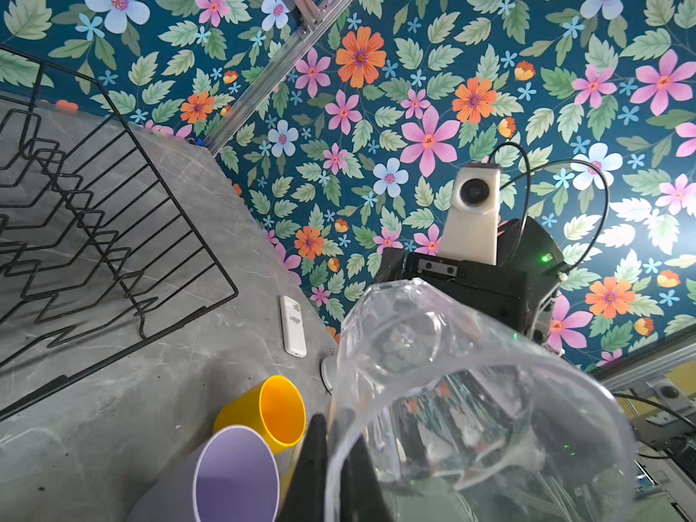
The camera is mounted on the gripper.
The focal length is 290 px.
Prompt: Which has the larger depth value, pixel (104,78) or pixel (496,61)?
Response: pixel (496,61)

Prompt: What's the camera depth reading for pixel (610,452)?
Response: ~8.2 centimetres

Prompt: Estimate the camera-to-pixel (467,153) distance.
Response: ~68.3 centimetres

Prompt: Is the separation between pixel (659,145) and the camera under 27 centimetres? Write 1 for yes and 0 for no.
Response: 0

